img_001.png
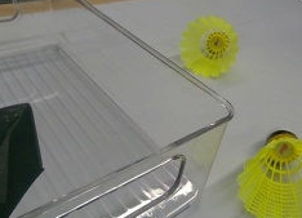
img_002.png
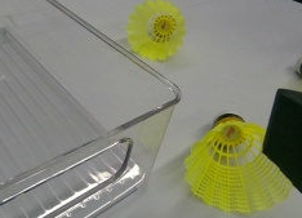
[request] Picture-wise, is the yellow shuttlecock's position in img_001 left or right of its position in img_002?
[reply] Right.
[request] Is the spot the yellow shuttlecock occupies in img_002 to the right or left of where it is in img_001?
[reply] Left.
